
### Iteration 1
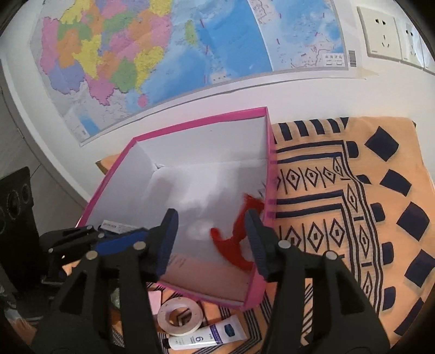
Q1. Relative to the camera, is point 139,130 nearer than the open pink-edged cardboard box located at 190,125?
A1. no

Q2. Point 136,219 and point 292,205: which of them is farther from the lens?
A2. point 136,219

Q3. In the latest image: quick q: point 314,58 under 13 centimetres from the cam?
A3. no

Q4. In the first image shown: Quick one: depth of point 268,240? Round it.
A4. approximately 8 centimetres


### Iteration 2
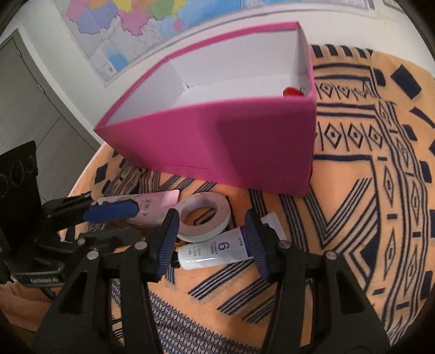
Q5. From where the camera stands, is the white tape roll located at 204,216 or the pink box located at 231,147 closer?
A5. the pink box

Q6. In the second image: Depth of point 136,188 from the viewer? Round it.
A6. approximately 25 centimetres

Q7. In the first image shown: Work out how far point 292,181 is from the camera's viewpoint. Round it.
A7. approximately 24 centimetres

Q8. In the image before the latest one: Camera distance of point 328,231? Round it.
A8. approximately 17 centimetres

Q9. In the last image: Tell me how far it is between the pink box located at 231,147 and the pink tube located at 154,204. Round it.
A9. approximately 12 centimetres

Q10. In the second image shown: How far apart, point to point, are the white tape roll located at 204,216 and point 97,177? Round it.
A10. approximately 32 centimetres

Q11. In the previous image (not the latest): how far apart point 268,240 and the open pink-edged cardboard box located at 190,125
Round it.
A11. approximately 24 centimetres

